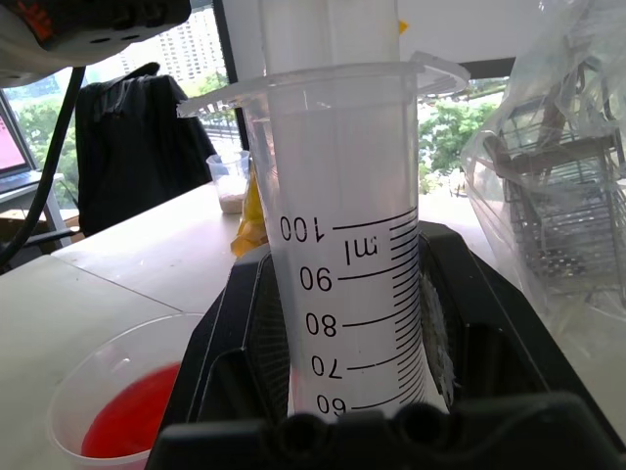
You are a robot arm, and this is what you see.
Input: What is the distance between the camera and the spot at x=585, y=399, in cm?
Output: 5.7
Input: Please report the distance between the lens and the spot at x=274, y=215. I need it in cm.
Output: 7.7
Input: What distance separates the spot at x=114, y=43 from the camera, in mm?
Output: 151
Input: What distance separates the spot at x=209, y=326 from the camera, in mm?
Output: 67
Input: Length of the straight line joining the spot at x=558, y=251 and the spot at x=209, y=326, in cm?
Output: 32.5
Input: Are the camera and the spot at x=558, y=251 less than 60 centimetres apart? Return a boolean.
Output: True
